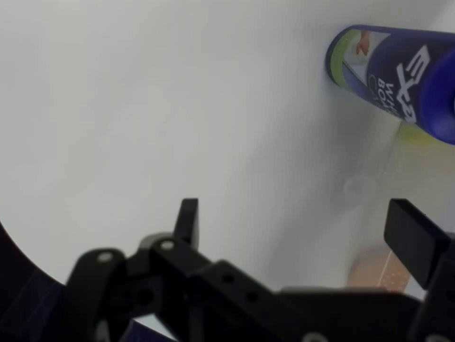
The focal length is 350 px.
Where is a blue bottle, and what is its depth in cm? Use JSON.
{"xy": [443, 79], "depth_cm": 16.0}
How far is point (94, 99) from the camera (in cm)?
28.1
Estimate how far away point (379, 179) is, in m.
0.339
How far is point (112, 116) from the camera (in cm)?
28.8
